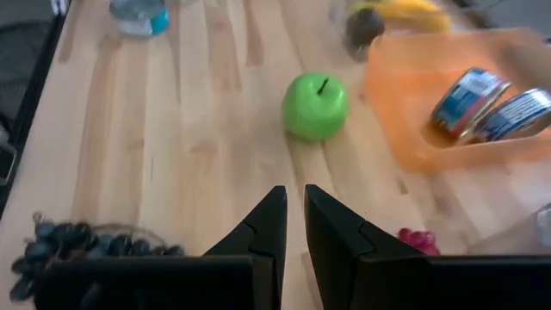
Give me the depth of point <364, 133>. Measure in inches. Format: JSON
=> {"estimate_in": 14.8}
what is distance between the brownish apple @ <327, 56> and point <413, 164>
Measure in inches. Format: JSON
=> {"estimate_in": null}
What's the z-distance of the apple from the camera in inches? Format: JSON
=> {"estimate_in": 12.2}
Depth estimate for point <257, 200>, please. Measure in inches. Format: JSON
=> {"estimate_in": 12.6}
